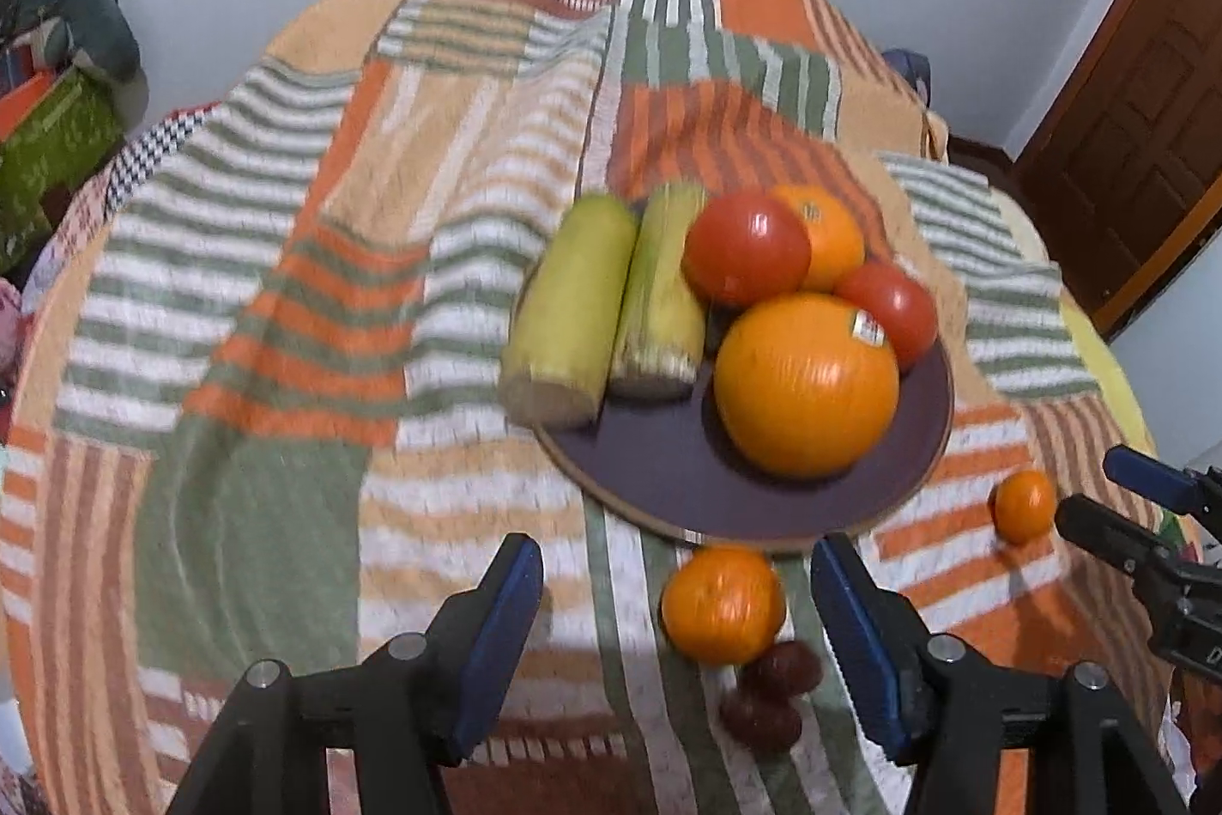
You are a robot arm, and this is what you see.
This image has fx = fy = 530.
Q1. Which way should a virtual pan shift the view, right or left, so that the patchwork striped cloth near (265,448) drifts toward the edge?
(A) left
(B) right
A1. B

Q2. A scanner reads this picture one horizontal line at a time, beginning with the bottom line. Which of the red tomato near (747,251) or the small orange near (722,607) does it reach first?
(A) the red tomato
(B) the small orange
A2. B

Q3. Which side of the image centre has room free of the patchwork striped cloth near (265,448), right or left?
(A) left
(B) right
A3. B

